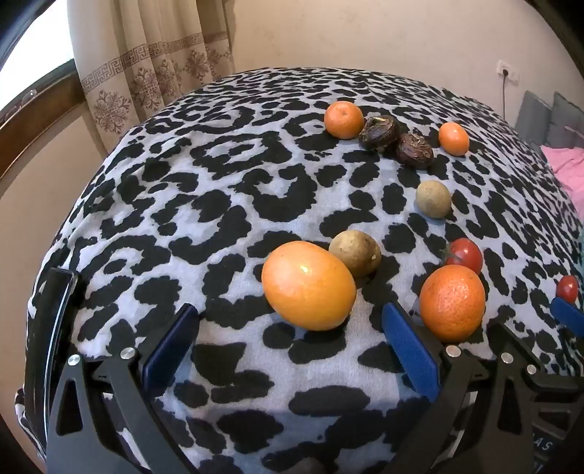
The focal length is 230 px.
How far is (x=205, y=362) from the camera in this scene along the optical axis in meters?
0.094

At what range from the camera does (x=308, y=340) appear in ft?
0.328

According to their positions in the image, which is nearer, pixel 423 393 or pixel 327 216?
pixel 423 393

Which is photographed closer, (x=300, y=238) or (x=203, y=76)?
(x=300, y=238)

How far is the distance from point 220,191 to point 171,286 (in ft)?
0.270

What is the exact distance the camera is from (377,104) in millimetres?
243

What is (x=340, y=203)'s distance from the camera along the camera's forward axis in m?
0.153

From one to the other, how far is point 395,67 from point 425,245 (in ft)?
3.795

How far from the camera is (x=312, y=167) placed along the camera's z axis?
0.175 meters

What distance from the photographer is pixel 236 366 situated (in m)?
0.093

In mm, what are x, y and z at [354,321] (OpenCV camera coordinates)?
(32, 41, 105)

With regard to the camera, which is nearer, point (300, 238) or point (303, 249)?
point (303, 249)

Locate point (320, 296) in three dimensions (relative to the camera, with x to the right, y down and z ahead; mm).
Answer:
(12, 23, 88)

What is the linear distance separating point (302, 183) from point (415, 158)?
0.343 ft

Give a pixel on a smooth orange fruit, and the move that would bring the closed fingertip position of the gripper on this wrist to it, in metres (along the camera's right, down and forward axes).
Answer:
[308, 286], offset (0.008, -0.016, -0.041)

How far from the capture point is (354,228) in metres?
0.140

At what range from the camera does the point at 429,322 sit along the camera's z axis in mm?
82

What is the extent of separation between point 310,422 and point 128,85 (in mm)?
743
